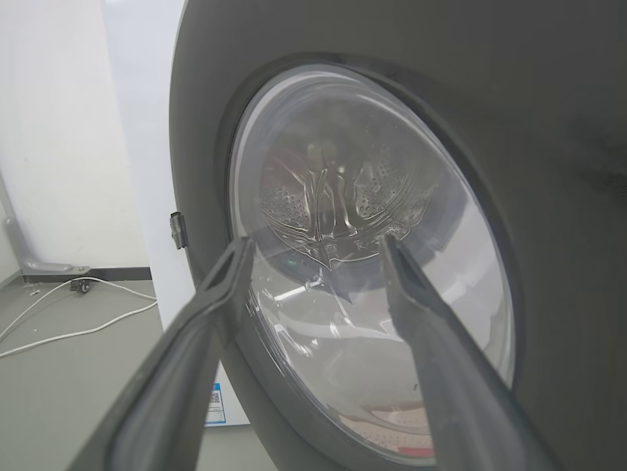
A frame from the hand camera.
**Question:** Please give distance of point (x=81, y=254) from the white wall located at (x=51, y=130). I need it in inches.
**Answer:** approx. 16.2 inches

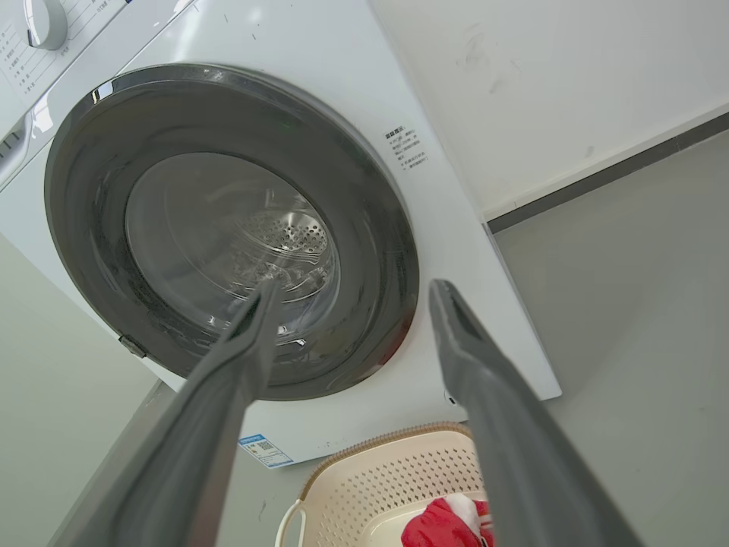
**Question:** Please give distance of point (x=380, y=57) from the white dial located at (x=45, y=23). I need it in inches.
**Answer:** approx. 14.0 inches

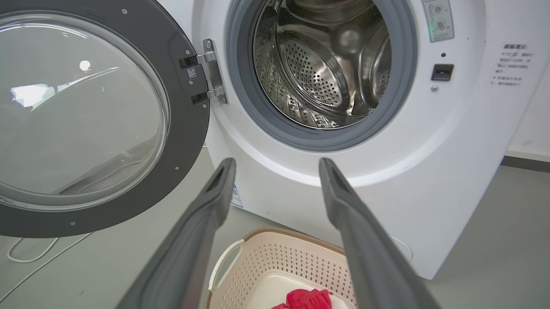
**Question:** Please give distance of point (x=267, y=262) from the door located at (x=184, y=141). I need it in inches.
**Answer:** approx. 14.4 inches

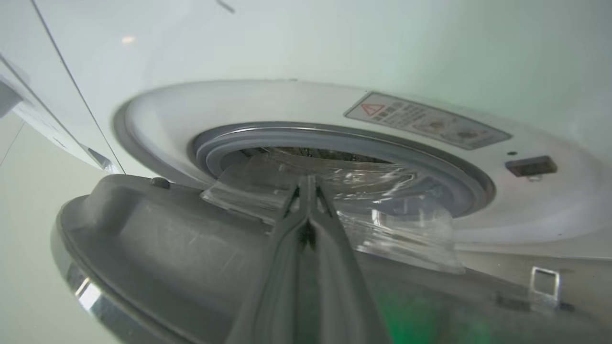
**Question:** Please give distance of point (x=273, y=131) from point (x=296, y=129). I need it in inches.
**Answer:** approx. 0.7 inches

